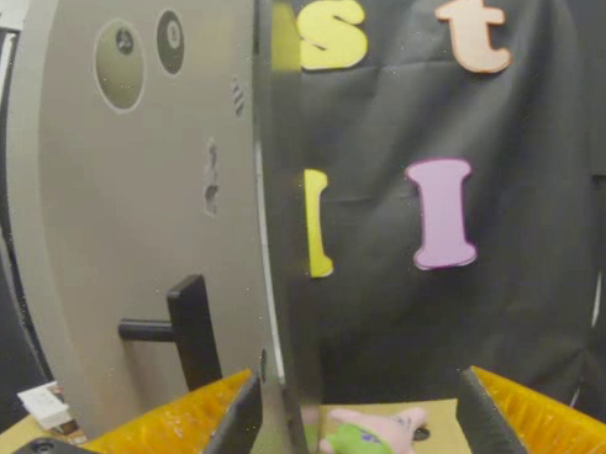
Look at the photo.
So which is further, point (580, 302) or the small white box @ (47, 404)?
point (580, 302)
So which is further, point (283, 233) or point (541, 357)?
point (541, 357)
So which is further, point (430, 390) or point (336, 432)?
point (430, 390)
